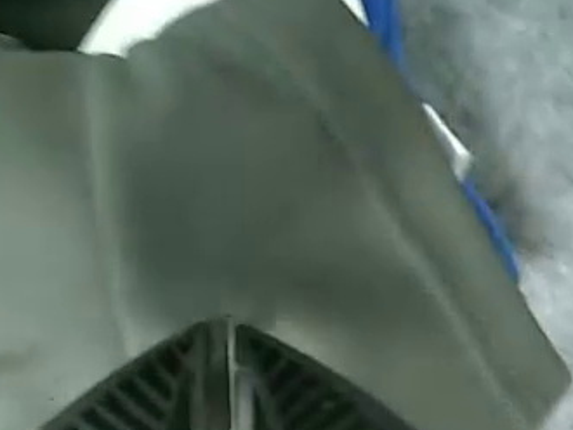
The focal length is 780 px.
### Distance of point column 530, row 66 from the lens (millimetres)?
190 millimetres

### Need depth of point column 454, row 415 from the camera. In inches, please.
6.1 inches

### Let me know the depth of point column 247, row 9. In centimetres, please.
13.8 centimetres

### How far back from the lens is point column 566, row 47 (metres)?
0.188 metres

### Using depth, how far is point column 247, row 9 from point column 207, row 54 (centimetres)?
1.1 centimetres

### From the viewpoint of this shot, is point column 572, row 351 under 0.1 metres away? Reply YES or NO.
NO

